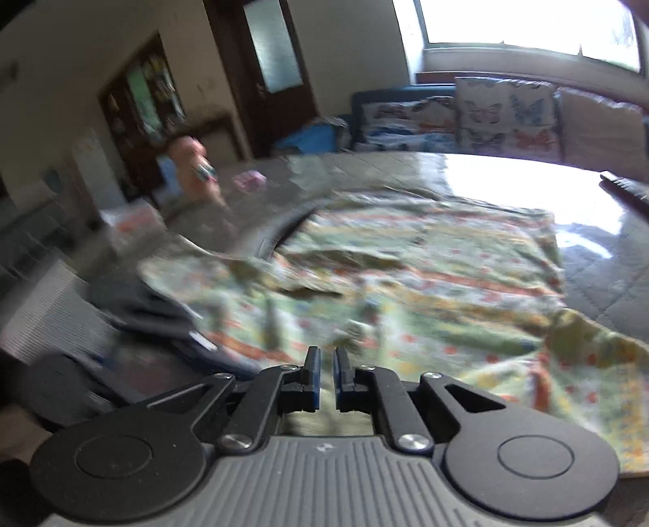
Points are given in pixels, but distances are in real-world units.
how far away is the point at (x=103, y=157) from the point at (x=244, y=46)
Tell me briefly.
It comes to 296.0 cm.
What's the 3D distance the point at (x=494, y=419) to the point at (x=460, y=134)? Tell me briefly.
Close to 182.8 cm.
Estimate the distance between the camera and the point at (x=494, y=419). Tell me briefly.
Somewhere near 5.9 cm.
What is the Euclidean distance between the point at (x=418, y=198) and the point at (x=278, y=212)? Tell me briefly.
Just about 22.8 cm.
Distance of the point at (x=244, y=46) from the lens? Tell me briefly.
The camera is 215.8 cm from the point at (x=244, y=46).
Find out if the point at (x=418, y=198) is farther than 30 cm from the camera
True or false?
true
